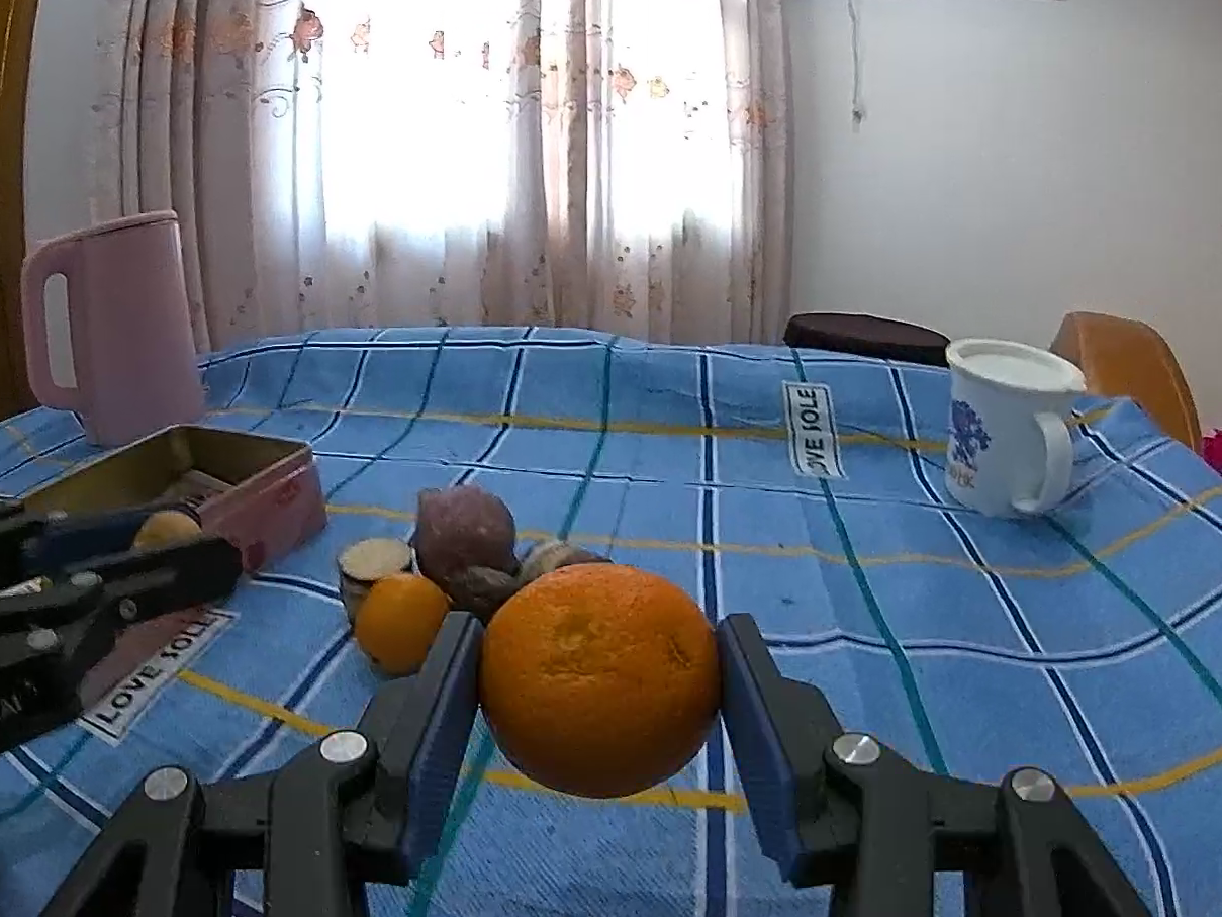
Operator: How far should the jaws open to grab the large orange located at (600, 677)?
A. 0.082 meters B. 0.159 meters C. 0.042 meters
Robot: C
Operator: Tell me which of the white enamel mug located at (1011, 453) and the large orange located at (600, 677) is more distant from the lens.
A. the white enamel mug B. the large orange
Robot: A
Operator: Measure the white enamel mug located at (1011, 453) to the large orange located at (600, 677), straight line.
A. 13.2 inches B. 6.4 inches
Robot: A
